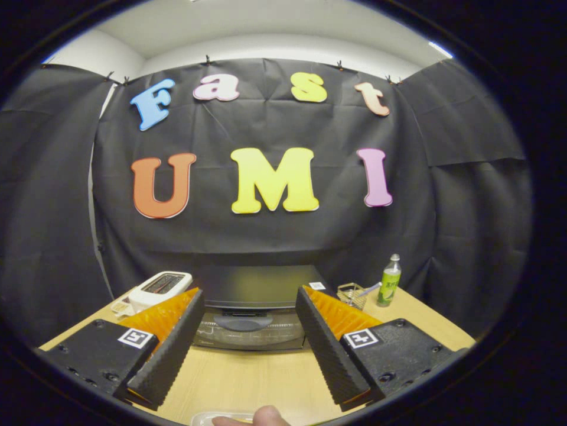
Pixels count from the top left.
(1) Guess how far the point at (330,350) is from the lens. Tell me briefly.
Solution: 6.7 centimetres from the camera.
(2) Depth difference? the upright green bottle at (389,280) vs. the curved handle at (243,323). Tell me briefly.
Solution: Approximately 21.9 centimetres.
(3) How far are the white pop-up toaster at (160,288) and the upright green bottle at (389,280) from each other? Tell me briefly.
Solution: Just about 64.2 centimetres.
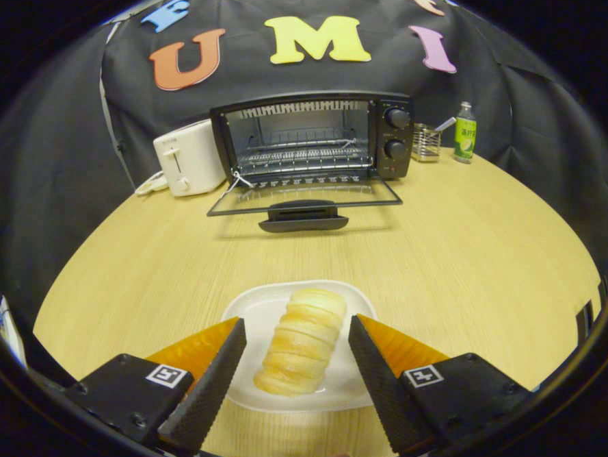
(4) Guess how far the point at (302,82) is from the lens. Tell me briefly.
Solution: 56.9 centimetres from the camera.
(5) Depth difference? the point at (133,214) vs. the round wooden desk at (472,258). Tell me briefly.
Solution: Approximately 21.2 centimetres.
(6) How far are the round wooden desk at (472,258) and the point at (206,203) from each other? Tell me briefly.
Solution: Just about 43.8 centimetres.
